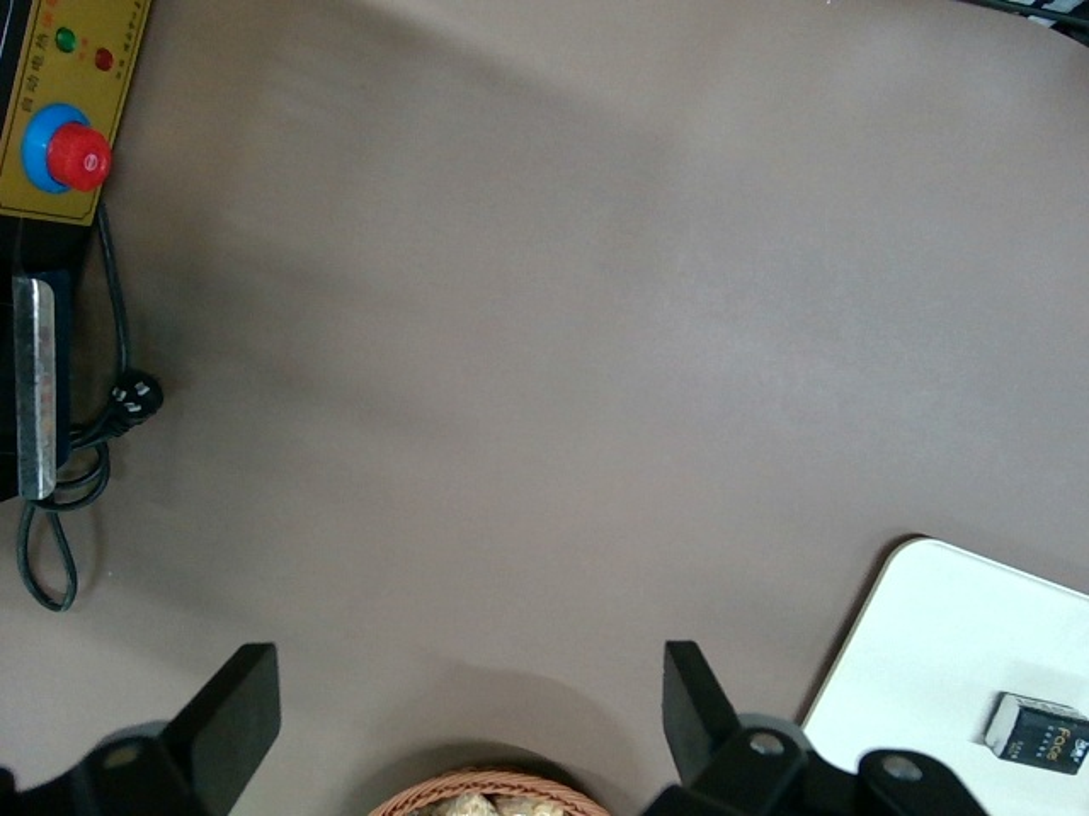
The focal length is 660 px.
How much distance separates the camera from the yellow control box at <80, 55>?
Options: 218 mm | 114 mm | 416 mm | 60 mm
416 mm

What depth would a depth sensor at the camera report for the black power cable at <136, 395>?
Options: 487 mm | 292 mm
487 mm

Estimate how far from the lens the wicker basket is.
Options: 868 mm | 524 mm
524 mm

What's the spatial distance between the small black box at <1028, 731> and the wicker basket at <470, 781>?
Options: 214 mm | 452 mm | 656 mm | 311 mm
452 mm

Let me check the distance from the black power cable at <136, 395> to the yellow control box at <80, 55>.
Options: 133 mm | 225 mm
225 mm

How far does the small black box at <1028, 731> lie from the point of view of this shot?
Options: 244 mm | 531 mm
531 mm

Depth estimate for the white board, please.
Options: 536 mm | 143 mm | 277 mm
536 mm

